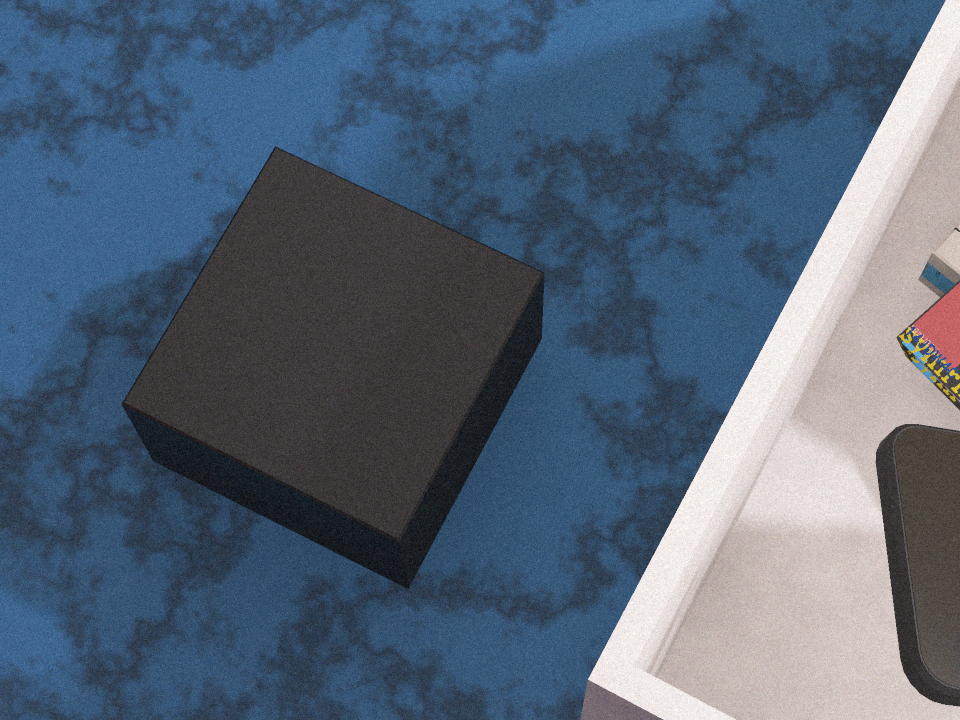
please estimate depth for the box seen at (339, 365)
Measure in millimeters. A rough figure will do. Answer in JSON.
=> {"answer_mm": 666}
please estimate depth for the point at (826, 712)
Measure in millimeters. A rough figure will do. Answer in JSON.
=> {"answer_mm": 689}
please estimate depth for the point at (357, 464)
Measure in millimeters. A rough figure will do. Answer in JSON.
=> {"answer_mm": 655}
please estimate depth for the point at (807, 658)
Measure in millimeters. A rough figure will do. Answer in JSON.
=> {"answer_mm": 695}
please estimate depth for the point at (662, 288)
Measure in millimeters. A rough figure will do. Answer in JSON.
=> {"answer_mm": 743}
